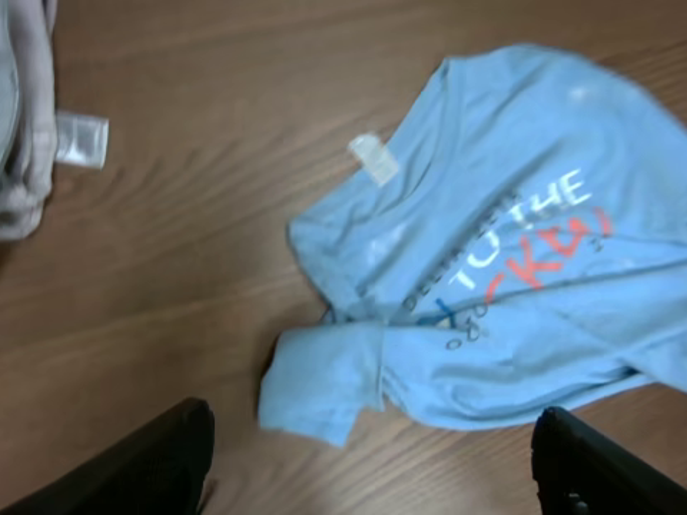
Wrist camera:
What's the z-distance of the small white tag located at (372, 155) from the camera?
It's 42.6 cm away.
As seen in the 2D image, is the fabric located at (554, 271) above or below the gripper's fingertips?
In the 2D image, the fabric located at (554, 271) is above the gripper's fingertips.
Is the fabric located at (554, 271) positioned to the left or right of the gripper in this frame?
Should be right.
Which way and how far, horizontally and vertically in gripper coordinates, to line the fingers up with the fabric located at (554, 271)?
The gripper should go 17.8 cm right and 14.4 cm down.
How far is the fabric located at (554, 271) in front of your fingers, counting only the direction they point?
34.3 cm forward.
